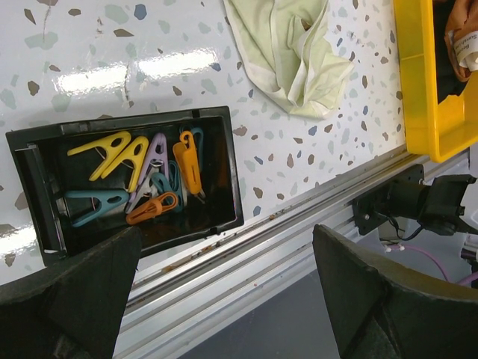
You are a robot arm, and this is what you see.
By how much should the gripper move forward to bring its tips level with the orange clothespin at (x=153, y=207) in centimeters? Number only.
9.8
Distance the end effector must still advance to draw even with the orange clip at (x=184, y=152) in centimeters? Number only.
13.6
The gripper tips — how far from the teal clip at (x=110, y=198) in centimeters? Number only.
19.1
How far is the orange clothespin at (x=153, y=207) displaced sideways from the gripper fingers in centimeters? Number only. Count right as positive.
-8.3
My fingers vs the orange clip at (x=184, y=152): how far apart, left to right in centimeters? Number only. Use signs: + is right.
-5.0
